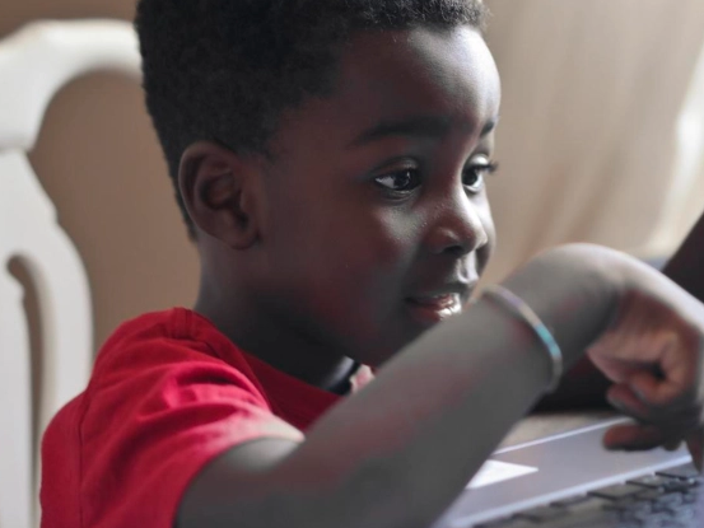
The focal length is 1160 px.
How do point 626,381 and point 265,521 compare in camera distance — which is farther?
point 626,381

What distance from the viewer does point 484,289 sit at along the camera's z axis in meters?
0.43

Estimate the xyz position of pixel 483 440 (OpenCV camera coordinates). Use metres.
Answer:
(0.05, 0.06, 0.40)

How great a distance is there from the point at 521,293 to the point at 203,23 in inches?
12.3

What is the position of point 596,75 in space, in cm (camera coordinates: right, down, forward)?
(26, -20, 121)

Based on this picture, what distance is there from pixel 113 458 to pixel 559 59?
830mm

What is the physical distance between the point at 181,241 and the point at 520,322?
0.77 meters

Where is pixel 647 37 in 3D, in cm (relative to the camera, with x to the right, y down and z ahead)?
(31, -24, 120)

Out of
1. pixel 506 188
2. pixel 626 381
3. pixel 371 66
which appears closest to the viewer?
pixel 626 381

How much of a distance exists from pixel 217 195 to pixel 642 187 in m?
0.69

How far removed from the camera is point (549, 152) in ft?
3.99

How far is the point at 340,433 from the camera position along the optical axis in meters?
0.40

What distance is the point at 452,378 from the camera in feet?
1.32

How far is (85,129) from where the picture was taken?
1088mm

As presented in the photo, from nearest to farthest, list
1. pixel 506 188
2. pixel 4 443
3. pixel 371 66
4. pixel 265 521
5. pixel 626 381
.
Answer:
pixel 265 521
pixel 626 381
pixel 371 66
pixel 4 443
pixel 506 188

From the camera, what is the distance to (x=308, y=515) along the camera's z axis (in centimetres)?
38

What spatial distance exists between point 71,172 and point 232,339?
0.48 metres

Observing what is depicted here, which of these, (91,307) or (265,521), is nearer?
(265,521)

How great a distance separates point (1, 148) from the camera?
0.93 m

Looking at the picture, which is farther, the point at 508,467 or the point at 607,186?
the point at 607,186

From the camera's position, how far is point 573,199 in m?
1.22

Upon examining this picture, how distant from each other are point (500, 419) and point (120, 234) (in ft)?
2.54

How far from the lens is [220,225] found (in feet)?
2.17
